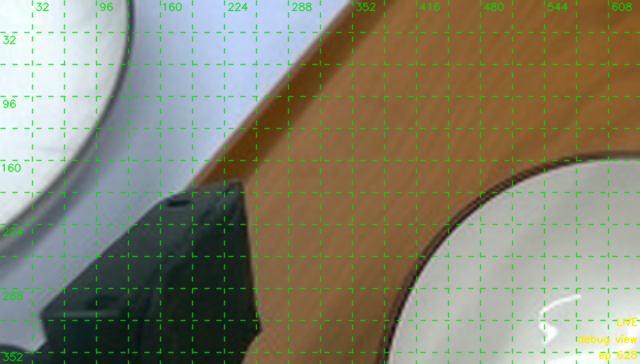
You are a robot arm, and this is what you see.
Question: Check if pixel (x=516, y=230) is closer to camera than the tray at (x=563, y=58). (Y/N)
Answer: Y.

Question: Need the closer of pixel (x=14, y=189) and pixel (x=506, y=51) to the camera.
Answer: Pixel (x=14, y=189).

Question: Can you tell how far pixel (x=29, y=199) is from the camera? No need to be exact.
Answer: Approximately 21 cm.

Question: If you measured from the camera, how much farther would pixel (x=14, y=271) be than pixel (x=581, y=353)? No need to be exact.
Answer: Approximately 4 cm.

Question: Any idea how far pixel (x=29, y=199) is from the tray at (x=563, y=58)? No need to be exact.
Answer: Approximately 18 cm.

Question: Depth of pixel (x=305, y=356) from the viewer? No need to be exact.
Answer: Approximately 19 cm.

